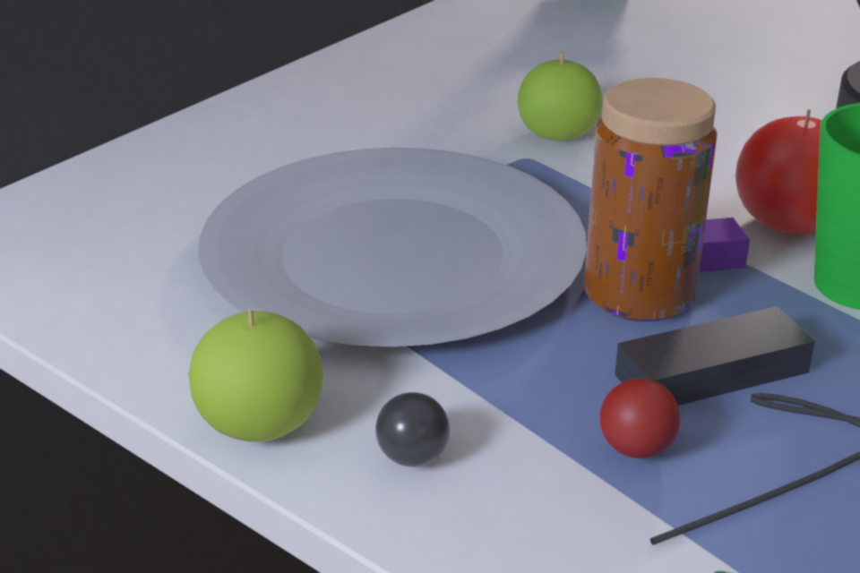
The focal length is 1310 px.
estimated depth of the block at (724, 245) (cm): 86
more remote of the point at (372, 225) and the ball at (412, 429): point at (372, 225)
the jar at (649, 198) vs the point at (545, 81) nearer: jar at (649, 198)
